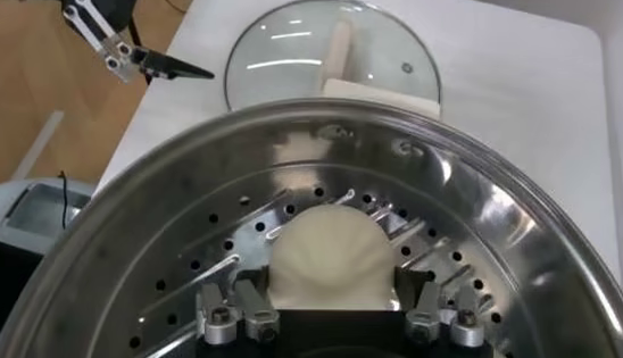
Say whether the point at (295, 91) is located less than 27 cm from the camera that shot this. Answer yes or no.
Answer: No.
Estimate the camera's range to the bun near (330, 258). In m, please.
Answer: 0.216 m.
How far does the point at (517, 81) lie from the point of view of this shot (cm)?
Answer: 51.7 cm.
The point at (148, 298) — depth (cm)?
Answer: 24.0 cm.
